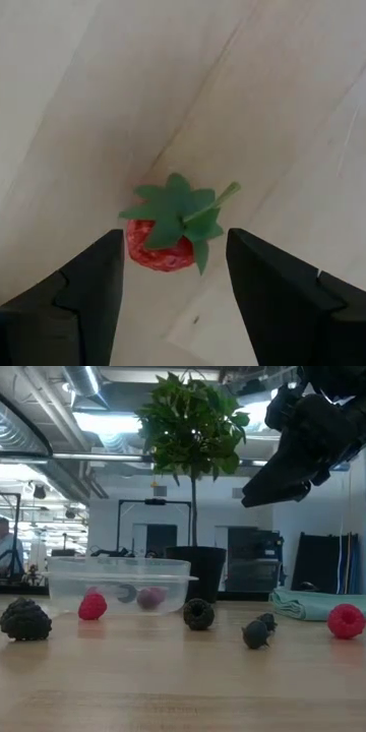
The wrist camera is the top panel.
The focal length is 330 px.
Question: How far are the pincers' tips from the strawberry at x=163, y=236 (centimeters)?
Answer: 0.5 cm

